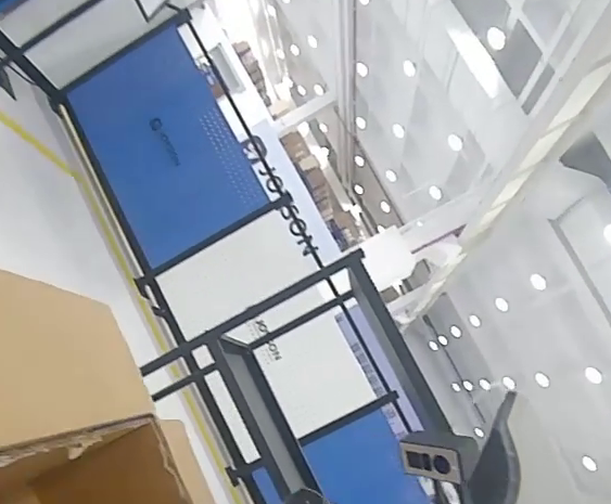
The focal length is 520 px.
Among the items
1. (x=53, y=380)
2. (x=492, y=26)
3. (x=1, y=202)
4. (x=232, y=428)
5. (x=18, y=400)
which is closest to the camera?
(x=18, y=400)

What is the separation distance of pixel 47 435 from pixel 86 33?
3974 millimetres

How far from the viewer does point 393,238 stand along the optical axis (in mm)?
5675

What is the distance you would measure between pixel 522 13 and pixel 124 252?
3945mm

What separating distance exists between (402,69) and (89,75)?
308.7 centimetres

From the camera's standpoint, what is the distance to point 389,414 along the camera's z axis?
123.09 inches

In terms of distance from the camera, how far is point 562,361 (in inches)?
233.61

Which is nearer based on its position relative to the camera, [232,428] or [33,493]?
[33,493]

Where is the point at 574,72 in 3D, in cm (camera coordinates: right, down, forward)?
(213.5, -140.6, 470.3)

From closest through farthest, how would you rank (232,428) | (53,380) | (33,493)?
(53,380), (33,493), (232,428)

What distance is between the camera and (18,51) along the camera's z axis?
326.4 centimetres

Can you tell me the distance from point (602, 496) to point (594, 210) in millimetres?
3209

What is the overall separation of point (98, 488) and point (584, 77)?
5183 millimetres

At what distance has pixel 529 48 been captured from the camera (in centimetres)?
517.5

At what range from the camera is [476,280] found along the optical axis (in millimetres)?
6291

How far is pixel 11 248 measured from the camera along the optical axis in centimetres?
214.4

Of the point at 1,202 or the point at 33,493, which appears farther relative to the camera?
the point at 1,202

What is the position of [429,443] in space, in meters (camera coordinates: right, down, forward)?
(0.110, 0.165, 0.441)

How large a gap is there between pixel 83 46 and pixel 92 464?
3.886 metres

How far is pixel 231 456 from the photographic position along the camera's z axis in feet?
10.435

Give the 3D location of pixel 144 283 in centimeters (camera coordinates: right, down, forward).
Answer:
(-108.1, 19.8, 348.1)

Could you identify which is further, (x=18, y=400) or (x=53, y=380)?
(x=53, y=380)

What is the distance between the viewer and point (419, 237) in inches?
224.05
